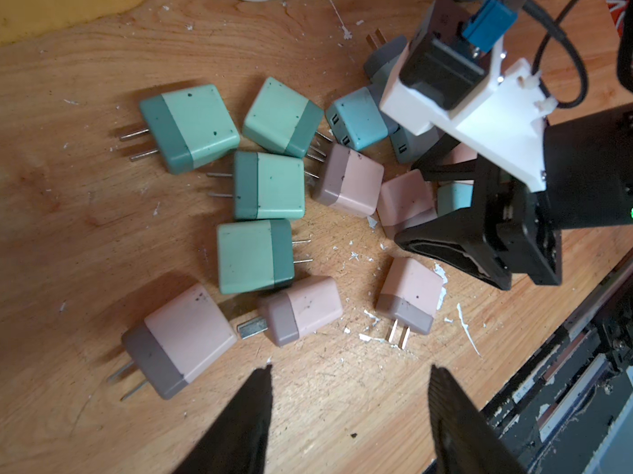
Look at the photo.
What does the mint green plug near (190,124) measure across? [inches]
My estimate is 1.8 in.
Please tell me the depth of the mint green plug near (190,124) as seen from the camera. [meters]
I'd estimate 0.182 m.
